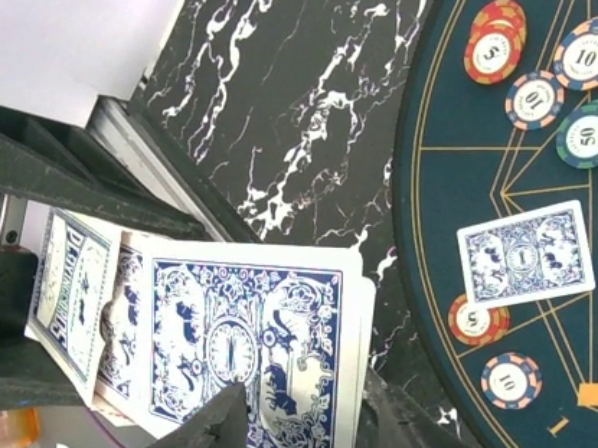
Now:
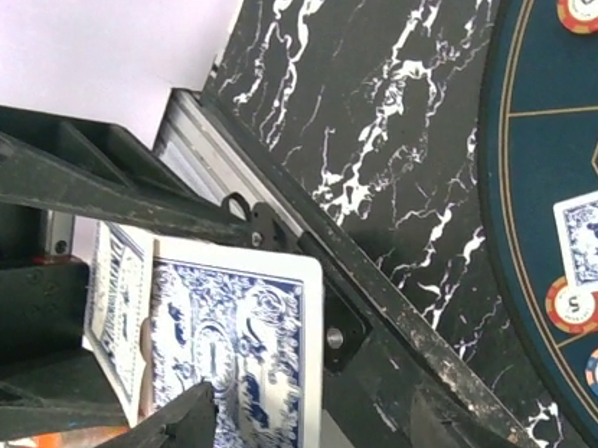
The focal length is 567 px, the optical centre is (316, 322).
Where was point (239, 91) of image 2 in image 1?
[169, 104]
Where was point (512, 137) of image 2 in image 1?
[423, 168]
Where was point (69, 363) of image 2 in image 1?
[15, 348]
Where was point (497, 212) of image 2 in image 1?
[408, 234]
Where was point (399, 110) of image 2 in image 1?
[323, 135]
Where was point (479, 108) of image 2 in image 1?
[394, 140]
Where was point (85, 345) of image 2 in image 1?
[28, 333]
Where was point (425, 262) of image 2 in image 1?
hidden
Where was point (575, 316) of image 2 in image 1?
[473, 329]
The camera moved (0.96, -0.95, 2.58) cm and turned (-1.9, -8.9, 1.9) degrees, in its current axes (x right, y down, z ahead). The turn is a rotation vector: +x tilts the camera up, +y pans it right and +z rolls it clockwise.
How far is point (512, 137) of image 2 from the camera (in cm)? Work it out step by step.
Match in image 1: (423, 168)
Lens distortion: small
With the camera's turn undone = (423, 168) rotated by (1.9, 8.9, -1.9) degrees = (513, 135)
Shift in y = 135 - 137 = -2 px, too small to triangulate
Depth by eye ~ 40.3 cm
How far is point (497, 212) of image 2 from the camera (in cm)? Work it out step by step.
Match in image 1: (408, 234)
Lens distortion: small
With the camera's turn undone = (408, 234) rotated by (1.9, 8.9, -1.9) degrees = (499, 206)
Shift in y = 206 - 212 = -6 px, too small to triangulate
Depth by eye ~ 42.0 cm
